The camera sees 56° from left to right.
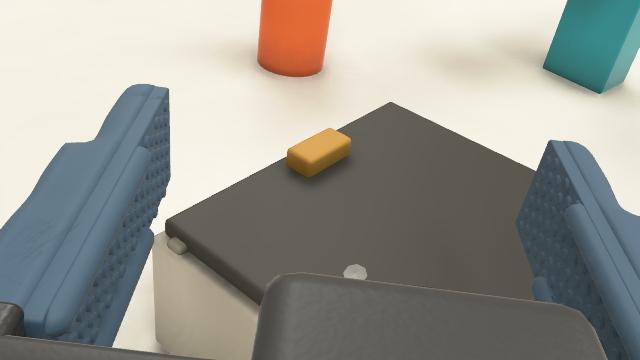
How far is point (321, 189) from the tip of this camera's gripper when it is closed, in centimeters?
9.4

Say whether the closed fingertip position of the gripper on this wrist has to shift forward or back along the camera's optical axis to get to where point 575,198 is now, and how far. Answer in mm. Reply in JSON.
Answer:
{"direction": "back", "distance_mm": 25}

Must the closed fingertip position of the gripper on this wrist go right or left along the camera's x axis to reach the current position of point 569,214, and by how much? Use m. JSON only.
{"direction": "right", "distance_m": 0.045}

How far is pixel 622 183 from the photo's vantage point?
41.9 cm

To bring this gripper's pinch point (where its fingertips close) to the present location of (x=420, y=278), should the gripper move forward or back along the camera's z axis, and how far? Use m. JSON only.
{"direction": "forward", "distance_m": 0.057}

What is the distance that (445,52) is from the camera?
57.1cm

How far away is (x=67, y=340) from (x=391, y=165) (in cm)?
19.2

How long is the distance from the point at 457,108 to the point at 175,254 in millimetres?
316

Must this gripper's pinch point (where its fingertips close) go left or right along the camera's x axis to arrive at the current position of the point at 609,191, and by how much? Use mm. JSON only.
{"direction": "right", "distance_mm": 56}

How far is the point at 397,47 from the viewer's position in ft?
1.855

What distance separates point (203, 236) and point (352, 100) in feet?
0.886

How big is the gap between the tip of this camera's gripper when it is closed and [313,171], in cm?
9.9

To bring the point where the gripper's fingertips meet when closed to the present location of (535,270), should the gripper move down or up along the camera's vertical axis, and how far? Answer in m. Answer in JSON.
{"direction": "down", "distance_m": 0.028}

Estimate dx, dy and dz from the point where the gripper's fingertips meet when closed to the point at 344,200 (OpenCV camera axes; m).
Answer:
(0.001, 0.014, 0.089)

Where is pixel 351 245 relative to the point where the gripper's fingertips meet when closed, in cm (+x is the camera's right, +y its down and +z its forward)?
(0.3, 3.0, 6.7)

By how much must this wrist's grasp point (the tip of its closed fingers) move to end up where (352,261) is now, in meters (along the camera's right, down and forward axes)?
(0.003, 0.035, 0.060)

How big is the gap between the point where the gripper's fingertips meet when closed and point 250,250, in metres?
0.073

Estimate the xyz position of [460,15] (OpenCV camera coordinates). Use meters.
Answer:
(0.154, -0.181, 0.664)

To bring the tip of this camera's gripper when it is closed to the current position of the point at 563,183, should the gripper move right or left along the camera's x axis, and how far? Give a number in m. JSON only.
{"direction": "right", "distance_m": 0.047}

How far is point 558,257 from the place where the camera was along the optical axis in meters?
0.138
